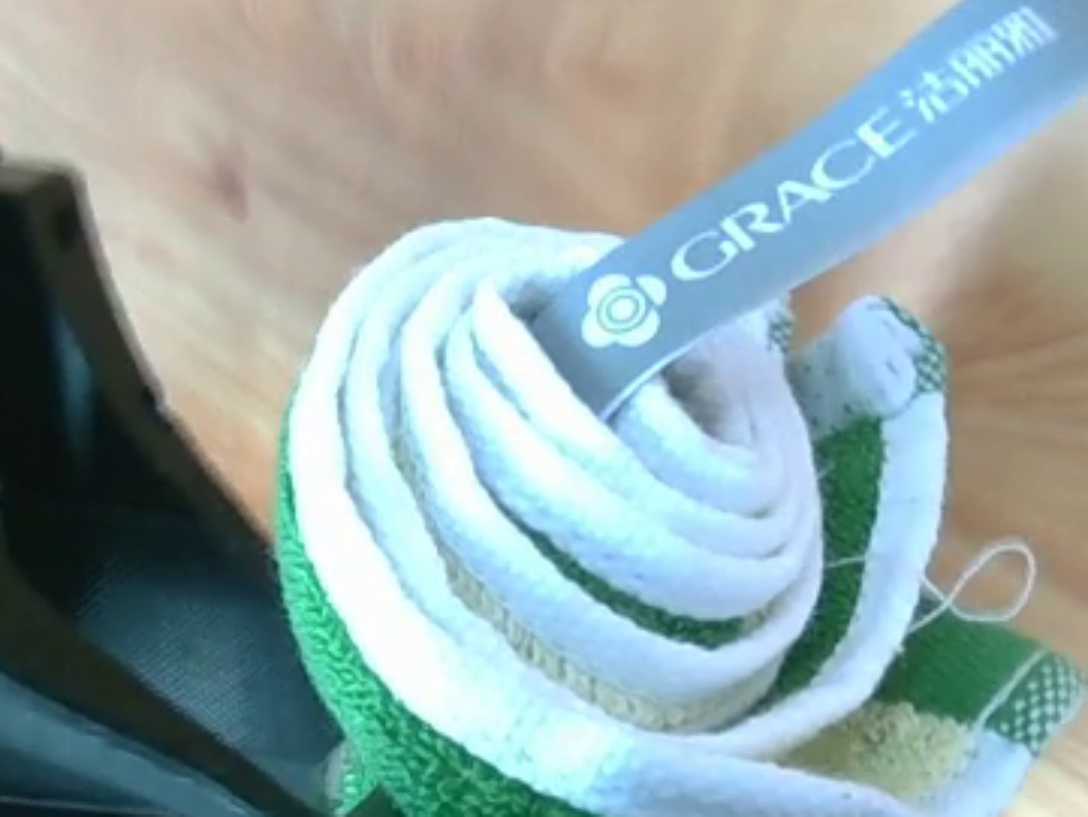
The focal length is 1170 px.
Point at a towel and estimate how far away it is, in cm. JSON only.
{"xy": [640, 652], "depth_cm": 8.7}
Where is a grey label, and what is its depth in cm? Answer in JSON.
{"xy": [1008, 58], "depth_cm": 9.9}
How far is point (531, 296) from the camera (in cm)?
10.1
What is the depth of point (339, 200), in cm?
27.5
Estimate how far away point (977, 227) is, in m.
0.18
